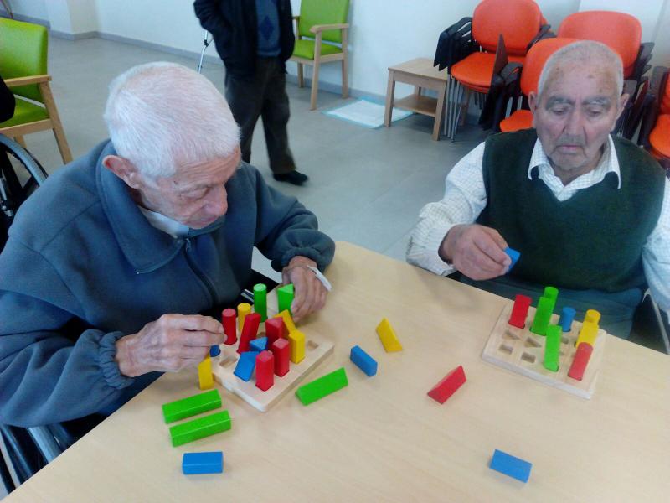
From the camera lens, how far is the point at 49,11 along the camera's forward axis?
683 cm

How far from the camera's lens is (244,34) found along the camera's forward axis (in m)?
2.79

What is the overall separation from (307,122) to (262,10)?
5.35ft

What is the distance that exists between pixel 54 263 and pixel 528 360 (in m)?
0.90

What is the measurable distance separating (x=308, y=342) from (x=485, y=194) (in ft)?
2.47

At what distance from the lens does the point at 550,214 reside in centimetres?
139

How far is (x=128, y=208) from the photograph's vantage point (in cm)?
95

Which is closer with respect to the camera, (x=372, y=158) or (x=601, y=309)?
(x=601, y=309)

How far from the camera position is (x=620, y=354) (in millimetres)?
1013

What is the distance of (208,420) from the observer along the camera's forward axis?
82cm

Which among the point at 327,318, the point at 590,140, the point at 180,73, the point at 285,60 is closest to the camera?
the point at 180,73

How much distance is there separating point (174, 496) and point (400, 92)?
15.4 feet

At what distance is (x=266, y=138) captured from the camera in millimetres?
3393

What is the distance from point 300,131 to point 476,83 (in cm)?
152

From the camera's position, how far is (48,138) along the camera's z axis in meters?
3.91

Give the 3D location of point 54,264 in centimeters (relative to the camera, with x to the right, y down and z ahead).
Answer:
(-50, 2, 90)

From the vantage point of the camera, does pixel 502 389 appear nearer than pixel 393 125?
Yes

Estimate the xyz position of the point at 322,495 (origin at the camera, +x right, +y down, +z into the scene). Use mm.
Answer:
(-18, 352, 728)

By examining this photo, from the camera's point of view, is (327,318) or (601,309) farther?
(601,309)

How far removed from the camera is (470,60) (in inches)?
151

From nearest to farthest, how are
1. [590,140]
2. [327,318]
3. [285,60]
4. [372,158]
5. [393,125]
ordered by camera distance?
[327,318]
[590,140]
[285,60]
[372,158]
[393,125]

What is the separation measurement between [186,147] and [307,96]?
4.51 meters

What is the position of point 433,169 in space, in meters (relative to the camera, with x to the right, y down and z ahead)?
(0.73, -0.60, 3.72)
